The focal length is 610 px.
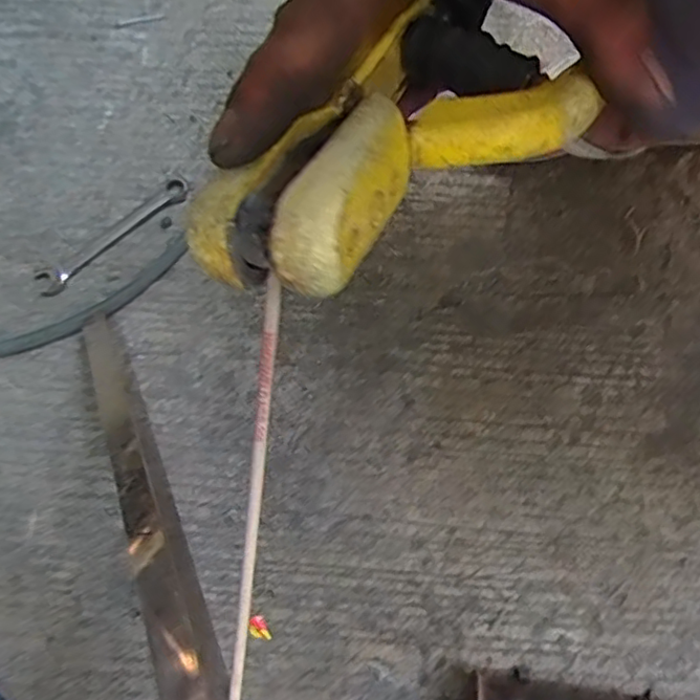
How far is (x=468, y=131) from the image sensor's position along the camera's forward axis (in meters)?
0.17

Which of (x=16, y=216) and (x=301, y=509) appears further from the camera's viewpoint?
(x=16, y=216)

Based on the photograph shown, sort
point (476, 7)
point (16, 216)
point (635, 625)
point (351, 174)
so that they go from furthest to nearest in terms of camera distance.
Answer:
point (16, 216)
point (635, 625)
point (476, 7)
point (351, 174)

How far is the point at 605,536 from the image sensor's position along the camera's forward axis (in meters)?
0.52

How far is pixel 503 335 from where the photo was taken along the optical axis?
1.855 feet

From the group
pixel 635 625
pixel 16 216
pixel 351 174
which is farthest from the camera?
pixel 16 216

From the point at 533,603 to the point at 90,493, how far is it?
16.02 inches

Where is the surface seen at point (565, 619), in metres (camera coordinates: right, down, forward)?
(0.184, 0.230, 0.502)

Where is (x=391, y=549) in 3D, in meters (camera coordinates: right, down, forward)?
(0.037, 0.176, 0.528)

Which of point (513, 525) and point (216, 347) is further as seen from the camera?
point (216, 347)

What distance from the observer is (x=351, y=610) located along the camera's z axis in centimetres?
51.8

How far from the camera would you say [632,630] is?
0.50m

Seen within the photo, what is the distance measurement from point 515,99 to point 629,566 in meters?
0.47

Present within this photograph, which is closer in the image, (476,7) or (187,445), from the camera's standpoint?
(476,7)

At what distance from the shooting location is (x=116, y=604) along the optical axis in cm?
53.2

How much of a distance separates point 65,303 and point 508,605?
495 millimetres

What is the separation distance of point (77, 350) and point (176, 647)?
36.9 centimetres

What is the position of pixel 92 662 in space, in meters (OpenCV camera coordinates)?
(-0.221, 0.270, 0.520)

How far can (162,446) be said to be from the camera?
0.56 m

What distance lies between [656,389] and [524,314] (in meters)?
0.14

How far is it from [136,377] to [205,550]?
6.83 inches

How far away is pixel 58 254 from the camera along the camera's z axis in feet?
2.01

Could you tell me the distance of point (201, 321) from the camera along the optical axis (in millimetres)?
587
